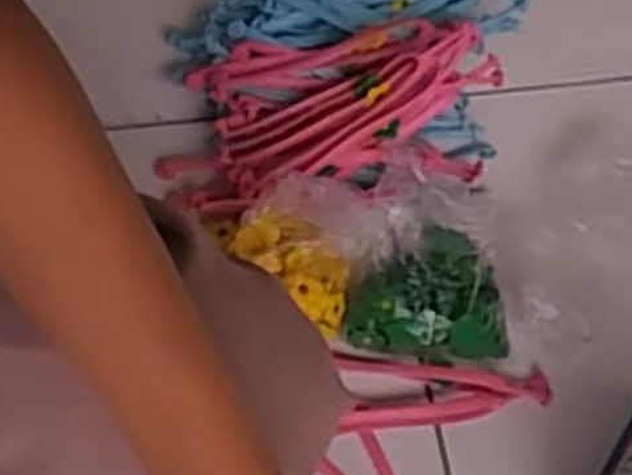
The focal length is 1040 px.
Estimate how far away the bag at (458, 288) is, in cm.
73.8
